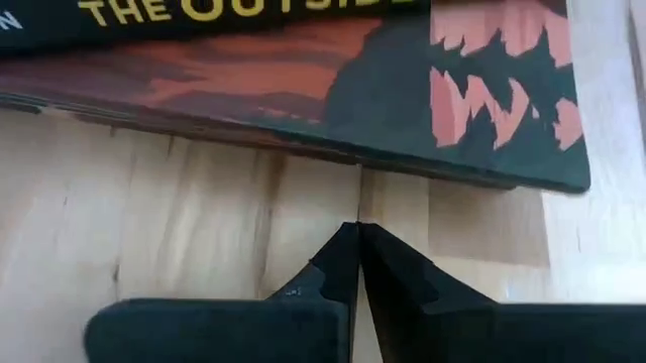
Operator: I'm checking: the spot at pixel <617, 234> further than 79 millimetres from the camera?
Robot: yes
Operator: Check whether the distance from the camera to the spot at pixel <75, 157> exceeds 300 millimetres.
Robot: no
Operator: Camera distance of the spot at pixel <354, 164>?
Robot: ~115 millimetres
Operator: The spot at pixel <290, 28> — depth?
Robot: ~91 millimetres
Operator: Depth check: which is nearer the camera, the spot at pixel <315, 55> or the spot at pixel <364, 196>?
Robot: the spot at pixel <315, 55>
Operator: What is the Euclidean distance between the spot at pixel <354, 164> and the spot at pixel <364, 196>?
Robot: ~12 millimetres
